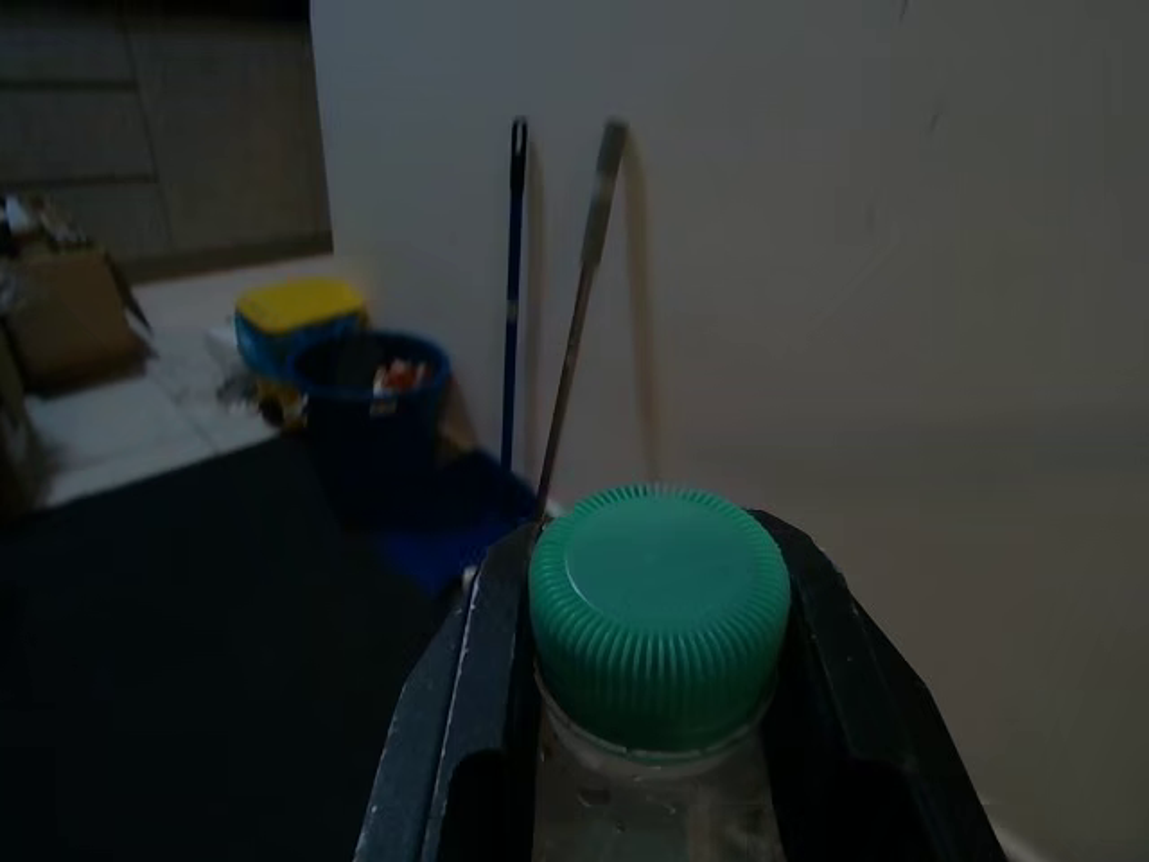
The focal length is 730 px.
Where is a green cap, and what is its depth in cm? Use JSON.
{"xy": [659, 588], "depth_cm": 7.2}
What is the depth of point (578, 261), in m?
1.06
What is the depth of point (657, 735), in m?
0.07
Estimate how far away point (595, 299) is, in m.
1.05
